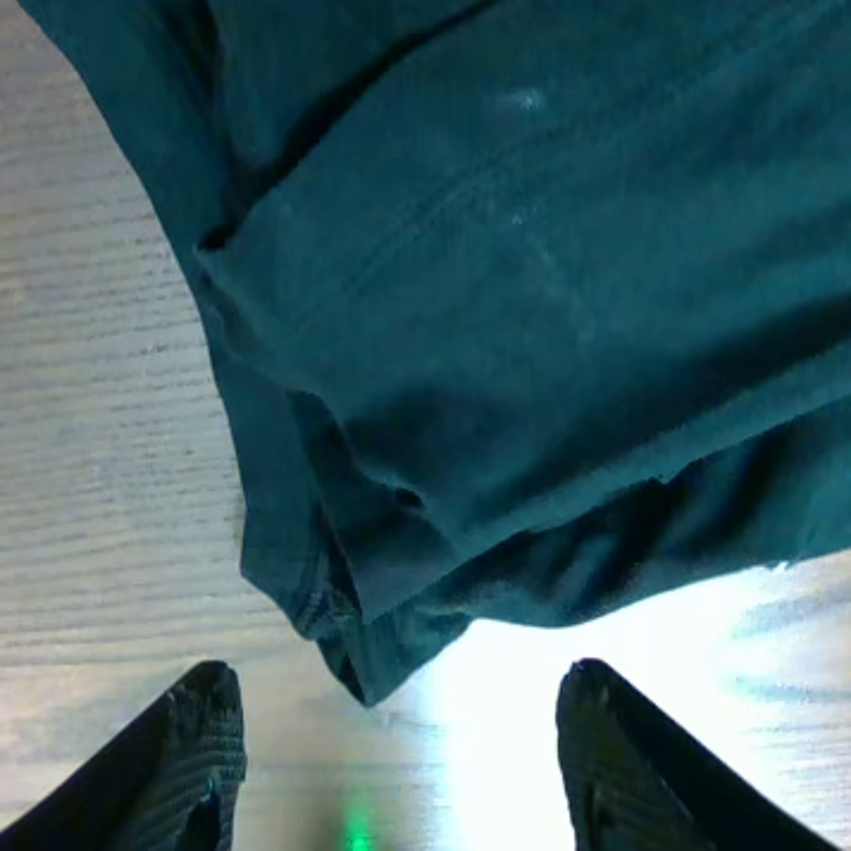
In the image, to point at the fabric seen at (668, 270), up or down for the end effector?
up
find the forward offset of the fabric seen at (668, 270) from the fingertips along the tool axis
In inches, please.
3.5 inches
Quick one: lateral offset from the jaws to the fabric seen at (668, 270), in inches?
right: 2.2 inches
